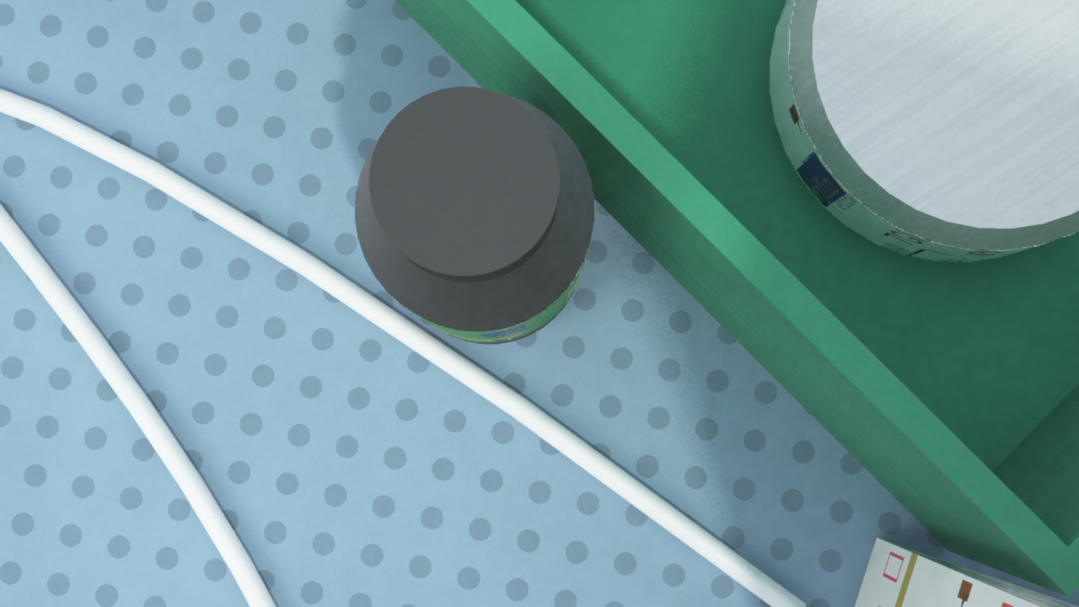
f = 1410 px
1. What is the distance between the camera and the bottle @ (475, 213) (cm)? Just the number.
22.0
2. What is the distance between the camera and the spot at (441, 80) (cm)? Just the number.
33.3
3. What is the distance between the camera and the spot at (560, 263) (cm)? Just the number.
24.6
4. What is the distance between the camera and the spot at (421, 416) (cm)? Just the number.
32.8
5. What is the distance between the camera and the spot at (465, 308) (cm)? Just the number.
24.5
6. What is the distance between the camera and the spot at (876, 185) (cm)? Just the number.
29.4
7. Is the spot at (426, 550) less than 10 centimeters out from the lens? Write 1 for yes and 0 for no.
0
